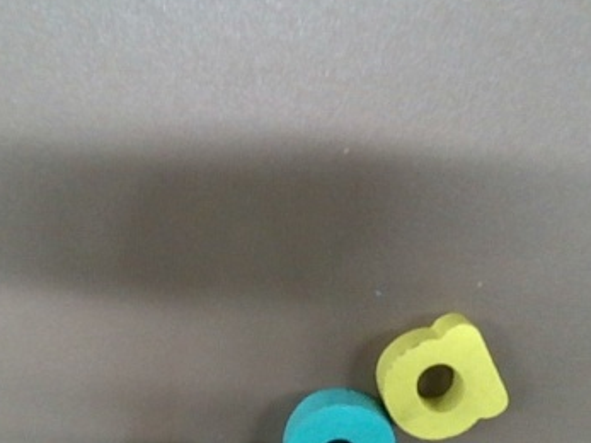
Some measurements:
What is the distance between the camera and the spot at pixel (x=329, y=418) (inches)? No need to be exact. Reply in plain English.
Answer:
From the viewpoint of this photo, the spot at pixel (x=329, y=418) is 6 in away.
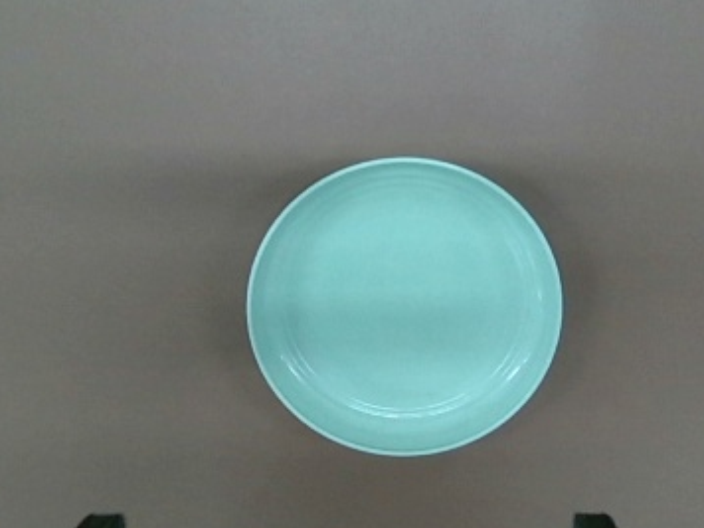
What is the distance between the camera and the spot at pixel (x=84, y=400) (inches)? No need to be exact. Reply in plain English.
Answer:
From the viewpoint of this photo, the spot at pixel (x=84, y=400) is 21 in away.
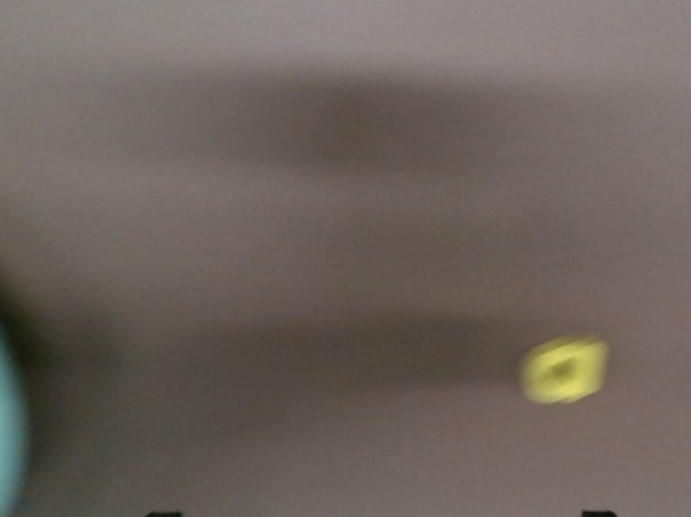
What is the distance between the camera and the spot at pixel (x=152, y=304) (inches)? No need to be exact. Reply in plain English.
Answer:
From the viewpoint of this photo, the spot at pixel (x=152, y=304) is 11 in away.
